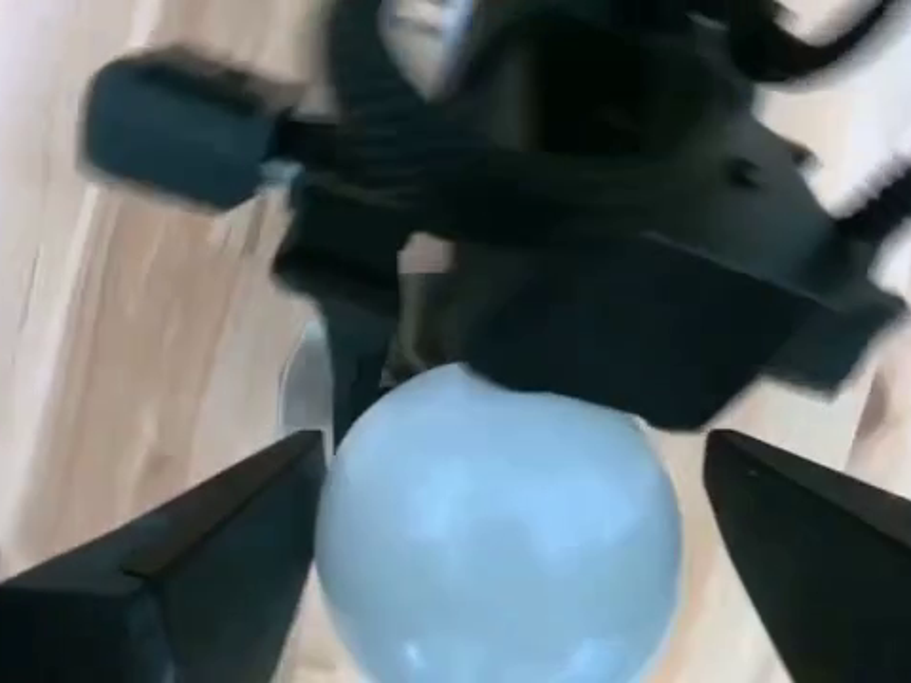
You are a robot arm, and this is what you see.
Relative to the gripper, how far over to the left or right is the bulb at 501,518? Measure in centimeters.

left by 0.5

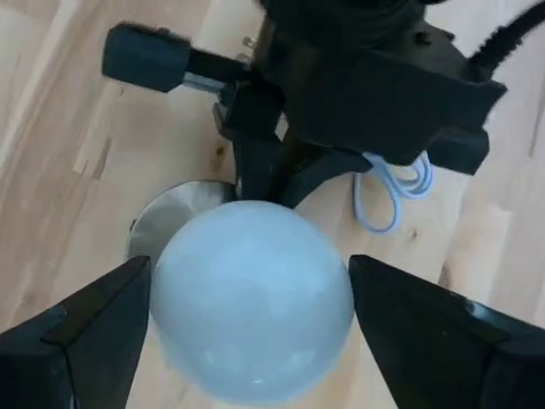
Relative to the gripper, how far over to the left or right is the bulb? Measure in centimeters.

left by 0.2

